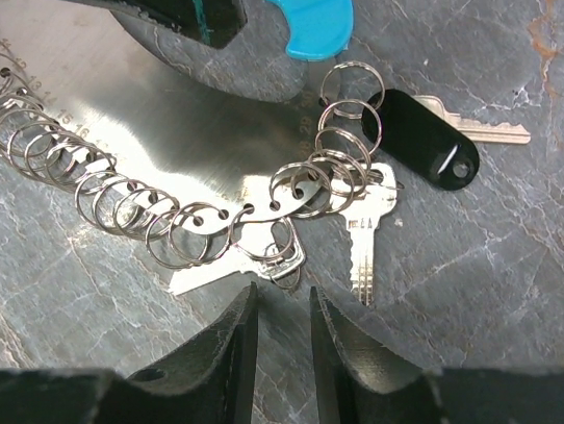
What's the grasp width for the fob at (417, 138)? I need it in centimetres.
2.1 centimetres.
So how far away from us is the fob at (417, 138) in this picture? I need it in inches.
5.9 inches.
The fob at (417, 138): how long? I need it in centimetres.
4.4 centimetres.
